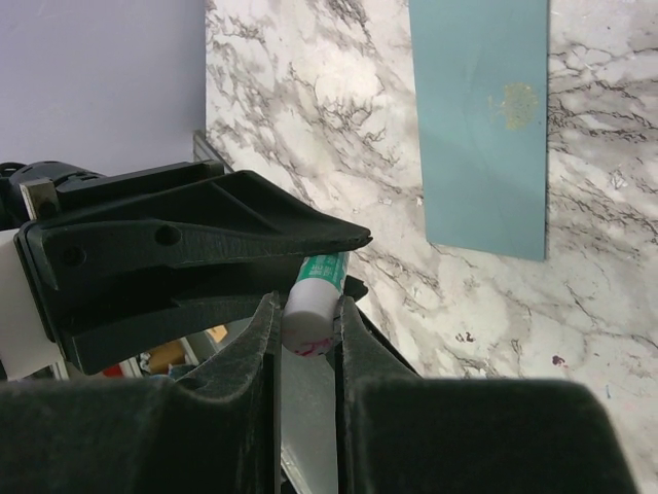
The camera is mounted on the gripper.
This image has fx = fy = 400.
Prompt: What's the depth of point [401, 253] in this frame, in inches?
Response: 16.3 inches or so.

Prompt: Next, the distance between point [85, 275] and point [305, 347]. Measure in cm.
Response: Close to 8.5 centimeters.

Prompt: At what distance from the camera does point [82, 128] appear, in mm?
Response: 662 millimeters or so.

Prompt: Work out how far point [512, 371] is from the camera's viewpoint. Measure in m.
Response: It's roughly 0.342 meters from the lens.

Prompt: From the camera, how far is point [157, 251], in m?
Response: Somewhere near 0.155 meters.

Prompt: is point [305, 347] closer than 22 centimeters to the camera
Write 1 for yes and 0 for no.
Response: 1

